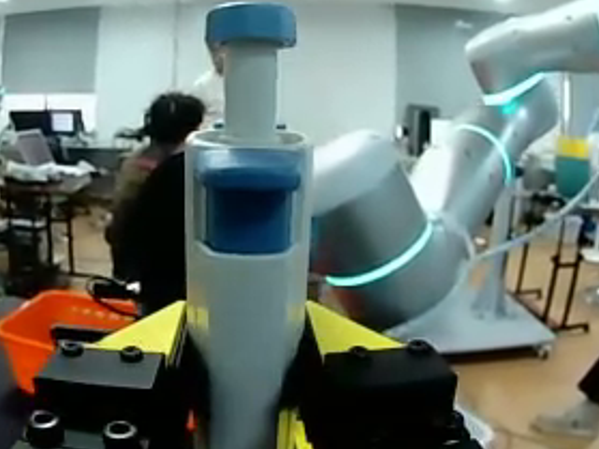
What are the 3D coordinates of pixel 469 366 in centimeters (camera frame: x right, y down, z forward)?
(81.4, 70.1, 201.9)

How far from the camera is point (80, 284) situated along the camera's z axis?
2706 millimetres

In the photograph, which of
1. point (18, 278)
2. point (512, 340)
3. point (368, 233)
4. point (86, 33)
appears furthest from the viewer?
point (86, 33)

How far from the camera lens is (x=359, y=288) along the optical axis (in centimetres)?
35.7

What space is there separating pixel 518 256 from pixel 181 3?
15.232 feet

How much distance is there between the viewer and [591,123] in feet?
16.848

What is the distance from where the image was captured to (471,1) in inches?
181.47

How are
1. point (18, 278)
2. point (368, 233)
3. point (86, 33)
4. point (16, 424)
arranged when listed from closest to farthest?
1. point (368, 233)
2. point (16, 424)
3. point (18, 278)
4. point (86, 33)

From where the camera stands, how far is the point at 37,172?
80.43 inches

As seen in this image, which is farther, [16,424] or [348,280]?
[16,424]

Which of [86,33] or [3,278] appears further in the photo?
[86,33]

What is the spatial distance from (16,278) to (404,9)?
494.8cm

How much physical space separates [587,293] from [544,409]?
165.1cm

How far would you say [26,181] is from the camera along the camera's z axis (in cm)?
201.2

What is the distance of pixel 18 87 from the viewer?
509.0 centimetres

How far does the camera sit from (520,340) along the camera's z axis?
2.037 metres

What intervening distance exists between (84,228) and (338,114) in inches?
121.67

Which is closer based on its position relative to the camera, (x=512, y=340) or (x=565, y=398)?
(x=565, y=398)

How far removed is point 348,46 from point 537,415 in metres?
4.544

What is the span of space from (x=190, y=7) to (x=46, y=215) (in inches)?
136.80

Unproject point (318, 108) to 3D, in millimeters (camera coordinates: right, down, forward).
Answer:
(238, -1342, 5208)

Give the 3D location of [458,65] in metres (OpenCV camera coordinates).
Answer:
(2.005, -1.859, 5.141)

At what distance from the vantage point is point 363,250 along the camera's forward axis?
34.3 centimetres
